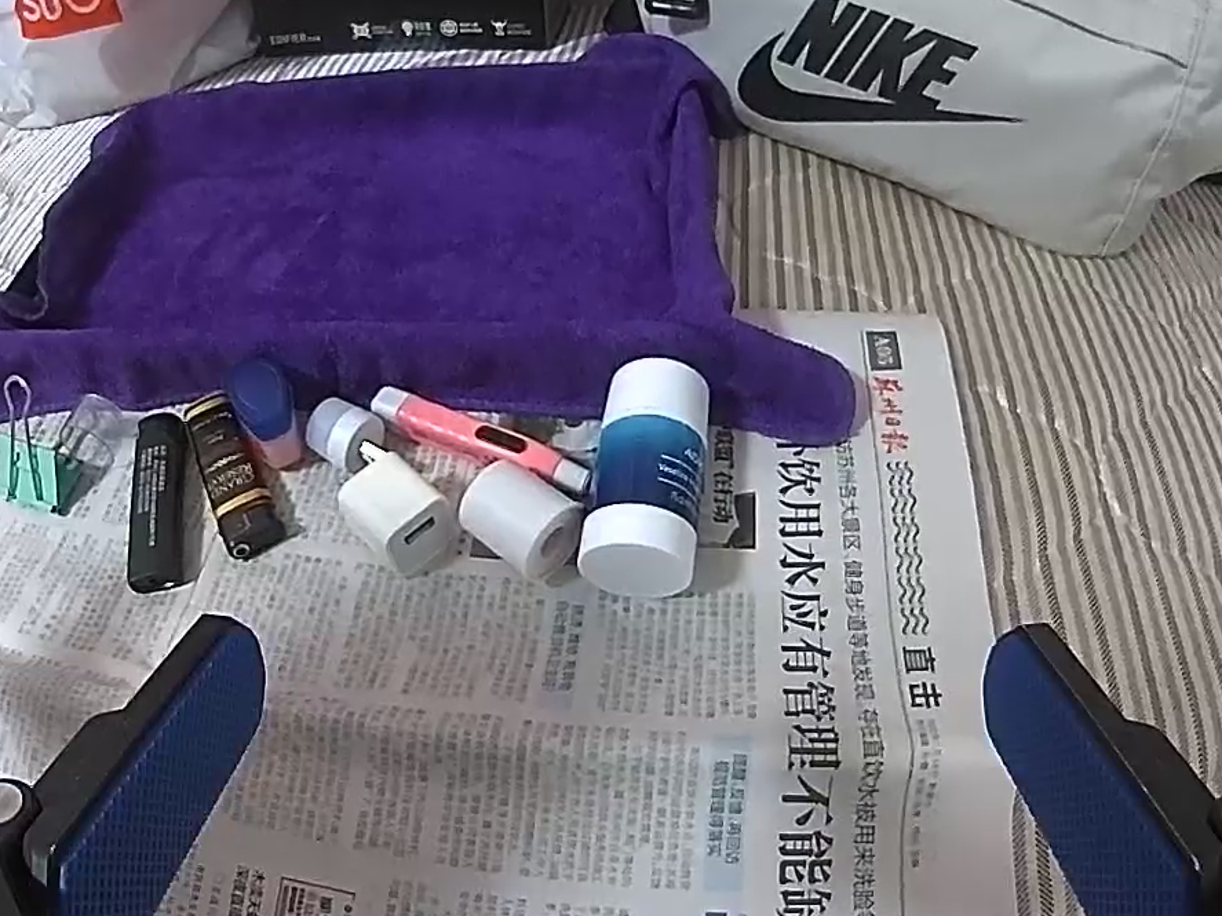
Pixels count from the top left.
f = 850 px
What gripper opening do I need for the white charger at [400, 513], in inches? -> Around 1.1 inches across.
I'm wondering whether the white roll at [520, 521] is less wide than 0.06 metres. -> Yep
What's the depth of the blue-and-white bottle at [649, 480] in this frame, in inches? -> I'd estimate 10.2 inches.
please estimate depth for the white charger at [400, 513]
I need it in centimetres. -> 26.1 centimetres.
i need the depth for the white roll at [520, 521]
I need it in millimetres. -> 257 millimetres.
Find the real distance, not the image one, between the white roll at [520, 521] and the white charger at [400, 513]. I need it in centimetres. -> I get 3.9 centimetres.
